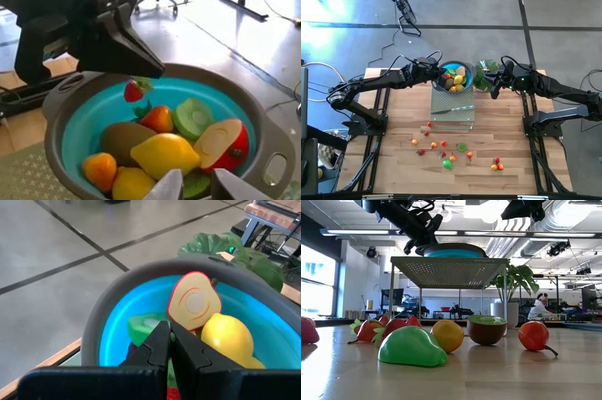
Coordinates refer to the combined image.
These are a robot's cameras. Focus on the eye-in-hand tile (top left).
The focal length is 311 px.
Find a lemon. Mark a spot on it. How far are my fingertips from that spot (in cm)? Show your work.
Where the fingertips would meet: pixel (202, 179), depth ≈ 10.9 cm
Lemon: pixel (164, 154), depth ≈ 27.2 cm
Forward = object depth − fingertip depth = 27.2 − 10.9 = 16.3 cm
Right of the fingertips ≈ -1.7 cm
Down from the fingertips ≈ 0.6 cm
Distance = √(forward² + right² + down²) = √(16.3² + (-1.7)² + 0.6²) = 16.4 cm
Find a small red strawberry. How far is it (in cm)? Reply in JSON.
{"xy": [135, 90], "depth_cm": 33.9}
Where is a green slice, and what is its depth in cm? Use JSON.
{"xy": [194, 116], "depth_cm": 32.8}
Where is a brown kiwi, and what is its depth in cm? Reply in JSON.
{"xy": [120, 139], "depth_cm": 31.0}
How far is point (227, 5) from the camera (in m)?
3.390
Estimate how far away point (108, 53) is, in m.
0.290
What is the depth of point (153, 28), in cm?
297.0
